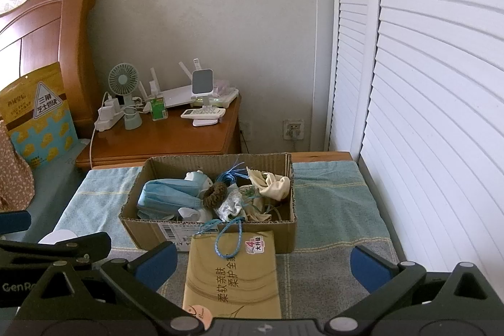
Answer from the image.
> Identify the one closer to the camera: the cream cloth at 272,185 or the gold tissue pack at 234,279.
The gold tissue pack.
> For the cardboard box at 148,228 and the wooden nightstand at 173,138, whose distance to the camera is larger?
The wooden nightstand.
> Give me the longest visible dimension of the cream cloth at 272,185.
About 5.4 cm.
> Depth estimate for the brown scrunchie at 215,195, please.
About 33.8 cm.
